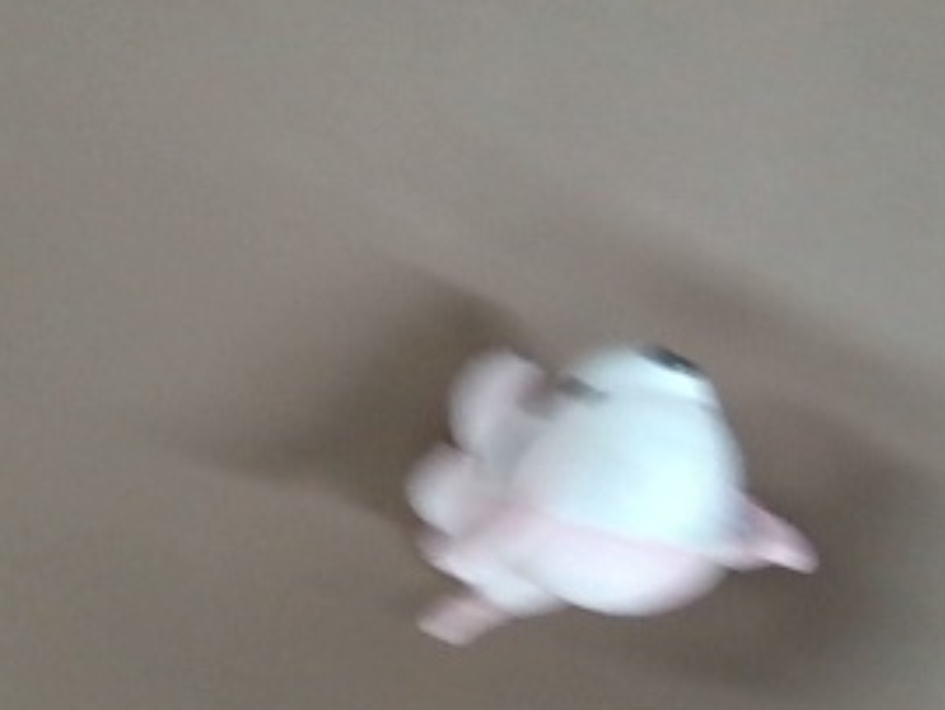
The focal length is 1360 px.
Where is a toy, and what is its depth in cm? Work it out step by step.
Pixel: (582, 487)
Opposite edges: (582, 360), (621, 613)
Span in pixels = sqrt((621 - 582)^2 + (613 - 360)^2) = 256 px
Physical span: about 10.7 cm
Depth = focal length * physical span / span in pixels = 1360 * 10.7 / 256 = 56.8 cm
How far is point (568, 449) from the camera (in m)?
0.55
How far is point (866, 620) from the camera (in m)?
0.81
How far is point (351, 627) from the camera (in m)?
0.69
